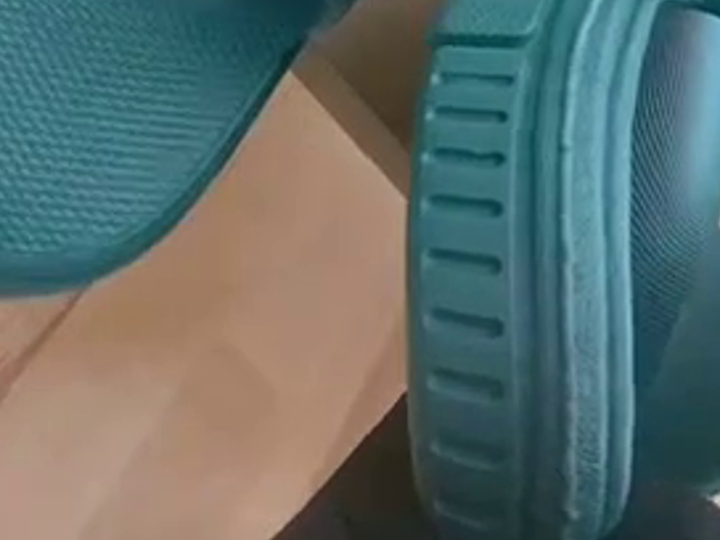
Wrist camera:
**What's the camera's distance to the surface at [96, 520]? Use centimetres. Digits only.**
27.4

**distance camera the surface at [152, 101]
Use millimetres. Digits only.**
109

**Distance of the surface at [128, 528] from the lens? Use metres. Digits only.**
0.280

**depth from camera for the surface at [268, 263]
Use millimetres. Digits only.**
322

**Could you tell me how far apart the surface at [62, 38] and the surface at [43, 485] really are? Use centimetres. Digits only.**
19.5

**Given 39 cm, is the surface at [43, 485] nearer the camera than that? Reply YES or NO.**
YES

